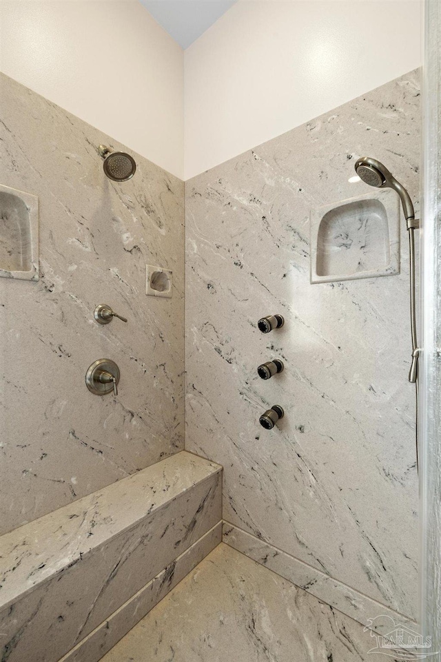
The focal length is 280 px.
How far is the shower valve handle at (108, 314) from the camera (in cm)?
121.7
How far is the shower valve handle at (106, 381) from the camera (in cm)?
119.4
